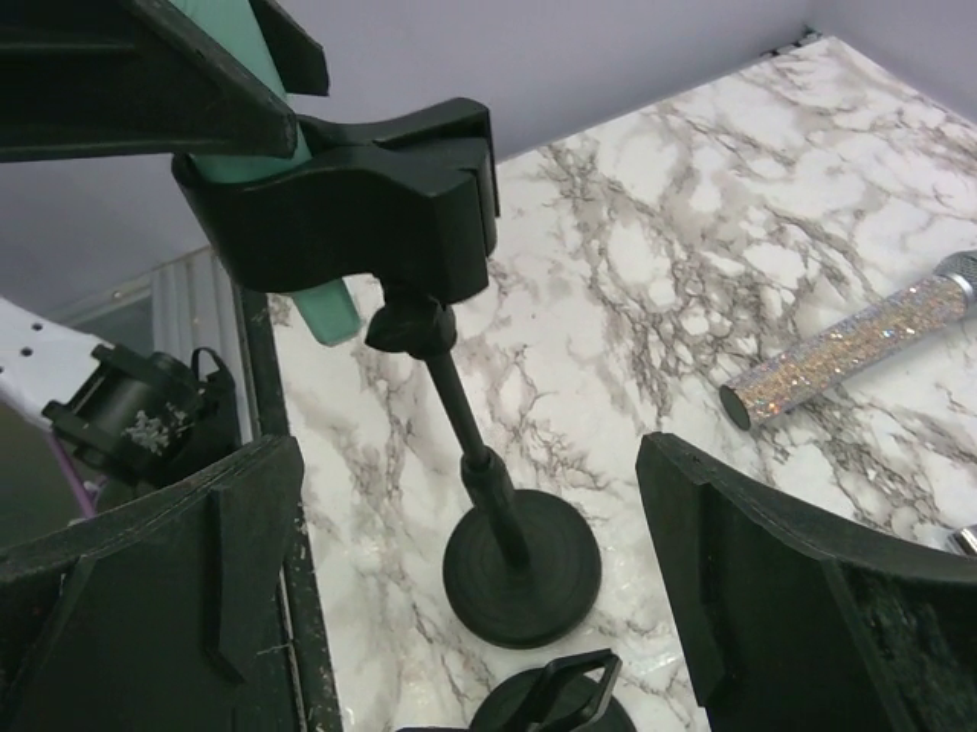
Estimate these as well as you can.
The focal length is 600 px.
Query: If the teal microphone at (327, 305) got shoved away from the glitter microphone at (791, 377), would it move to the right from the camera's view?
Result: no
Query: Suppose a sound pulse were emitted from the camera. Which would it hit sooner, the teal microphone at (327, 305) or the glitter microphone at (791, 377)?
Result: the teal microphone
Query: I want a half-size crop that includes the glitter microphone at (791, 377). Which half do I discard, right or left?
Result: left
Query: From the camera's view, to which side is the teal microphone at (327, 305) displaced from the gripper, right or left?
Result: left
